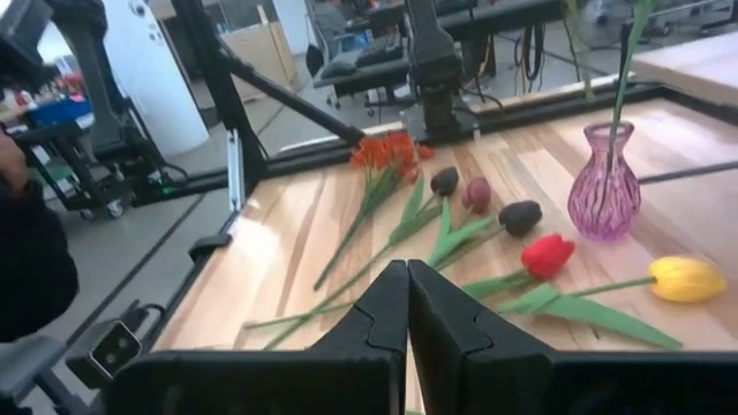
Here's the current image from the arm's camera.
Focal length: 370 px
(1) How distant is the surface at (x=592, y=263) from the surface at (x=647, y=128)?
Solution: 12.9 inches
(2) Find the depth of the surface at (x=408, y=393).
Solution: 10.9 inches
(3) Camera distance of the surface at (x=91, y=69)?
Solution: 25.8 inches
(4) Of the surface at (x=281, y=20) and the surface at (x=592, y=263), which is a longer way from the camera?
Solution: The surface at (x=281, y=20)
